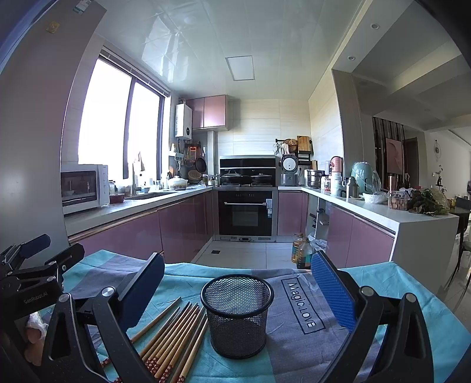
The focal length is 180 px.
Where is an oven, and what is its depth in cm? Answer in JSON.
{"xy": [247, 209], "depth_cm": 247.4}
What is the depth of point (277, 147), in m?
2.757
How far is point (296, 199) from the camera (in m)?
2.354
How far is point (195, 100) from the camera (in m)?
2.571
